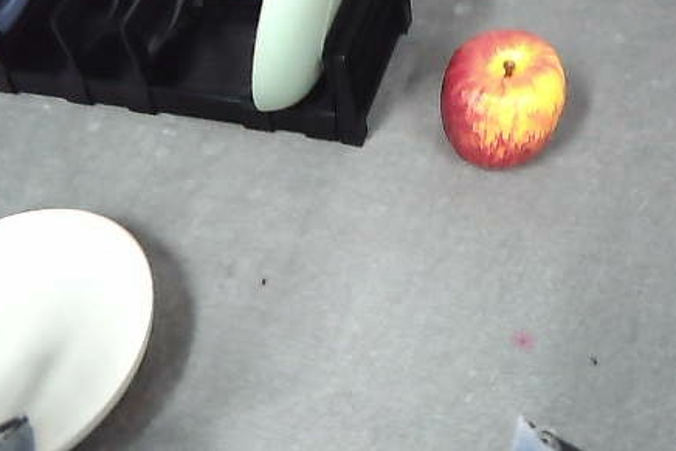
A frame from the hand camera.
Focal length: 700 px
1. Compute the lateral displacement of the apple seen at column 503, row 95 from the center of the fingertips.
Right 11.8cm
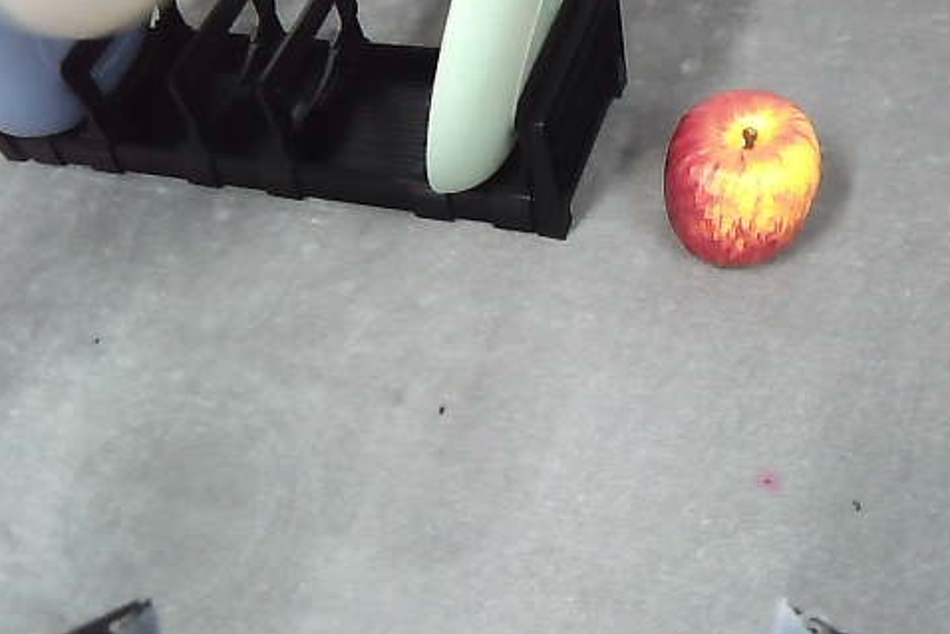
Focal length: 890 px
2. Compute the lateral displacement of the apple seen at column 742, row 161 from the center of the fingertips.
Right 11.3cm
